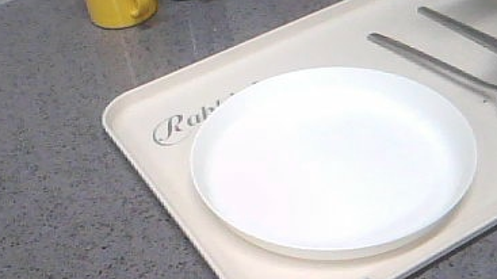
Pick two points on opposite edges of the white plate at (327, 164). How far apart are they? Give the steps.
True size: about 18.1 cm
Edges: (191, 163), (476, 163)
Apparent size = 476 - 191 = 285 px
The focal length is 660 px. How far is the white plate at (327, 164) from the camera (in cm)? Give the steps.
Depth = focal length * true size / apparent size = 660 * 18.1 / 285 = 41.9 cm
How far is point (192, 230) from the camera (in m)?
0.415
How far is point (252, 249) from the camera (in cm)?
39.8
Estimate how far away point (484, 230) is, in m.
0.389
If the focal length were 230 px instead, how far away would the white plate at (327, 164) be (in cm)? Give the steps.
Depth = focal length * true size / apparent size = 230 * 18.1 / 285 = 14.6 cm
